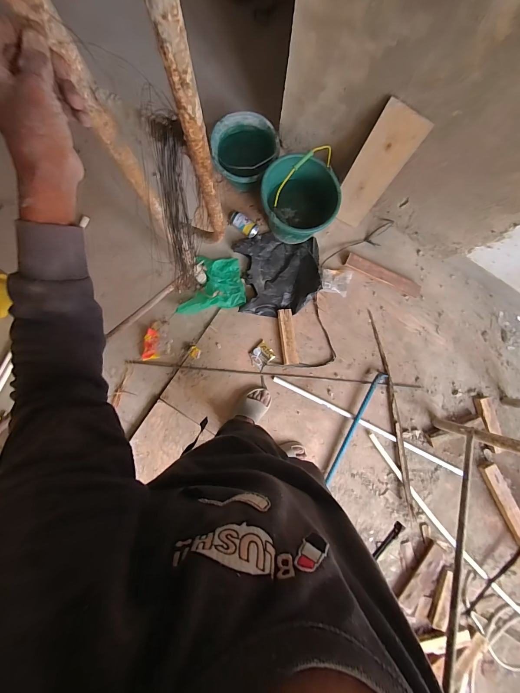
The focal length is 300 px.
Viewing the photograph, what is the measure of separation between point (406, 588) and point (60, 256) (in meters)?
1.63

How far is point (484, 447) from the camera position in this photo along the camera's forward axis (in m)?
1.28

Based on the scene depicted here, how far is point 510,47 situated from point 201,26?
1.22 metres

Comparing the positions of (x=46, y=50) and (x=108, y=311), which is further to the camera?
(x=108, y=311)

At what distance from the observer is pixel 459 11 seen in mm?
635

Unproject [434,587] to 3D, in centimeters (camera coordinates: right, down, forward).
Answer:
(71.7, 99.4, 123.9)

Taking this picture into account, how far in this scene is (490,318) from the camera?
130.7 centimetres

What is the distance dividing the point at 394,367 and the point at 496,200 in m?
0.68

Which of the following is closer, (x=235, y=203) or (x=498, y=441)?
(x=498, y=441)

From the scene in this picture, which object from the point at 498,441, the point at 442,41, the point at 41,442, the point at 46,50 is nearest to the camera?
the point at 41,442

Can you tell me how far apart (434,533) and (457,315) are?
0.92m

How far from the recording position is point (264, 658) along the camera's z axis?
0.487 ft

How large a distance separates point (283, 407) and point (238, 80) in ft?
4.61

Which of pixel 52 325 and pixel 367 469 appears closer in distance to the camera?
pixel 52 325

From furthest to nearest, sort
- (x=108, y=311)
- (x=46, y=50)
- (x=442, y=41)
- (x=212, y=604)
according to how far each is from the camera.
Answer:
1. (x=108, y=311)
2. (x=442, y=41)
3. (x=46, y=50)
4. (x=212, y=604)

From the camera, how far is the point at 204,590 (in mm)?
166

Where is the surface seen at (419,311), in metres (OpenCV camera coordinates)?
(0.697, -0.153, 1.315)

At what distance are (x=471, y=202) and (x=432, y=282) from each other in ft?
1.21

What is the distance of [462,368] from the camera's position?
1309mm

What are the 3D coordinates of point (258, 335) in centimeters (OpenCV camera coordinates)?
(-0.5, -4.9, 128.3)

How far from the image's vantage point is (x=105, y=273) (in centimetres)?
118.8

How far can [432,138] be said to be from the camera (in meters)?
0.88

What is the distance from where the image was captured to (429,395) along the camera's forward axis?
1.31m
